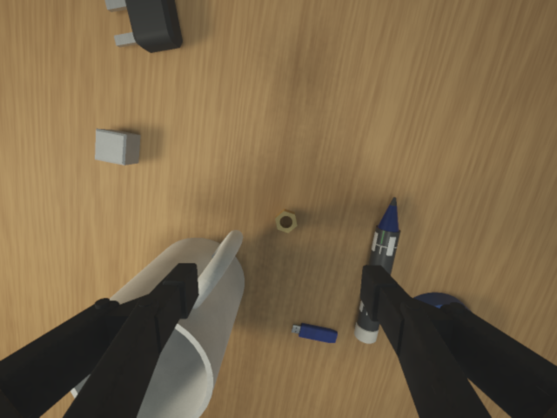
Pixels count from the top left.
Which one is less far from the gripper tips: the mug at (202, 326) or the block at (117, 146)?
The mug
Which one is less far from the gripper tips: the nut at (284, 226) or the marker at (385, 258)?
The nut
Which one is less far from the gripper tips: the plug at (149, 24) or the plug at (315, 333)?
The plug at (315, 333)
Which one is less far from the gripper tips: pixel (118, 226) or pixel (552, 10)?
Pixel (118, 226)
